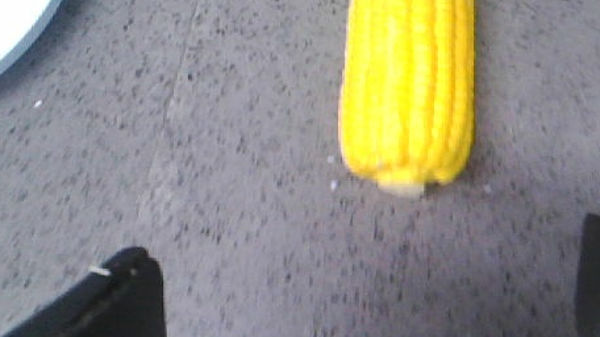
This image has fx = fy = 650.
Input: Forward gap along the tool axis between gripper tips and the corn at (x=409, y=61)? Tell me briefly.
Output: Approx. 13.1 centimetres.
Input: The corn at (x=409, y=61) relative to the end effector axis, up/down, as seen from the wrist camera? Tell me briefly.
Output: Looks like 0.5 centimetres up.
